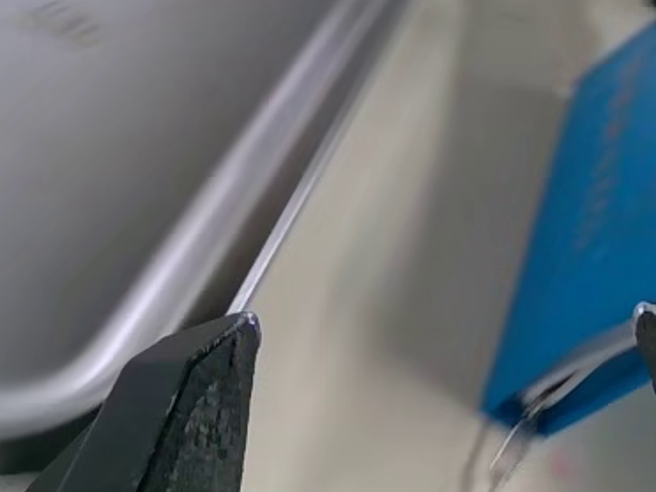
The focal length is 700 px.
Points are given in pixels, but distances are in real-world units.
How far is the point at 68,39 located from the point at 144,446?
20.8cm

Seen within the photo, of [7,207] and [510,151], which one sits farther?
[510,151]

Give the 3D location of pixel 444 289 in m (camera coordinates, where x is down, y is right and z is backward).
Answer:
(0.013, 0.036, -0.210)

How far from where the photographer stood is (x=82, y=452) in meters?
0.07

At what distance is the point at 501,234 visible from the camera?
231 mm

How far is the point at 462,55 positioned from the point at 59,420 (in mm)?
217

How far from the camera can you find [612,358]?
159 millimetres

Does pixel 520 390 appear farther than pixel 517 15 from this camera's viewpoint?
No

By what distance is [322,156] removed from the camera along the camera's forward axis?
0.761 feet

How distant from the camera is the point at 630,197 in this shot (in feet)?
0.61

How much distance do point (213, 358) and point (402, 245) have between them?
13.9 centimetres

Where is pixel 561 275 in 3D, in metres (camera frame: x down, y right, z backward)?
(0.008, 0.067, -0.194)

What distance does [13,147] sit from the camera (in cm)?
20.7

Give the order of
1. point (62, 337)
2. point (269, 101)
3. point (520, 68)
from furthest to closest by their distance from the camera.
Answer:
point (520, 68) > point (269, 101) > point (62, 337)

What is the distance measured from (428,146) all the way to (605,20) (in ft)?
0.55

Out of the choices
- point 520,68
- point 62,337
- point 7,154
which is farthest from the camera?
point 520,68

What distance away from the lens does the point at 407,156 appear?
0.24 m

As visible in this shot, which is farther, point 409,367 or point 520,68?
point 520,68

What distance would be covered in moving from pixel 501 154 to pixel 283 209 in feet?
0.30

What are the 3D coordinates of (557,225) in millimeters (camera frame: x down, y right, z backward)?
(-7, 74, -217)

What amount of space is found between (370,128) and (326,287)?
73 mm

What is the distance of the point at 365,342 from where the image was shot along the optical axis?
19.3 cm

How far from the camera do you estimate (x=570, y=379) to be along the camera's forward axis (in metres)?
0.17
